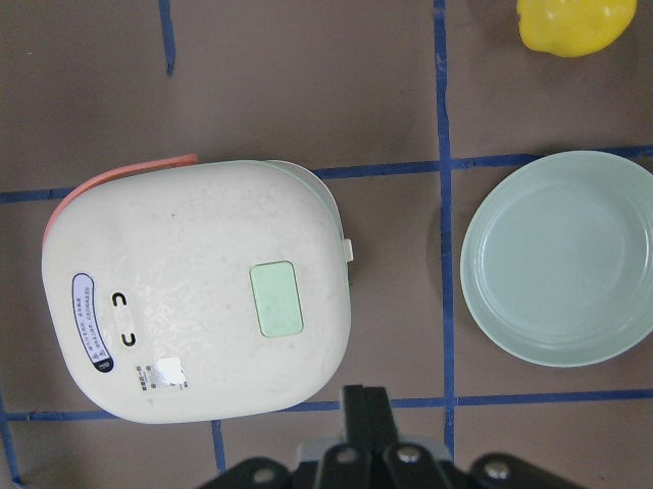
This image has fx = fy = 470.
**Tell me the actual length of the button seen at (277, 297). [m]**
I'd put the button seen at (277, 297) at 0.045 m.

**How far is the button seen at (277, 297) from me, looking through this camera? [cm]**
Somewhere near 27.8 cm.

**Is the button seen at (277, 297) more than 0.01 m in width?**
Yes.

